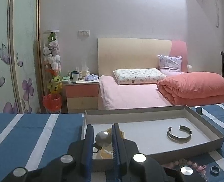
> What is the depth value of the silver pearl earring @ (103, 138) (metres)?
~0.119 metres
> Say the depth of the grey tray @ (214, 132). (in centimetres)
~32.1 centimetres
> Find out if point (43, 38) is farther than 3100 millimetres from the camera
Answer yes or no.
no
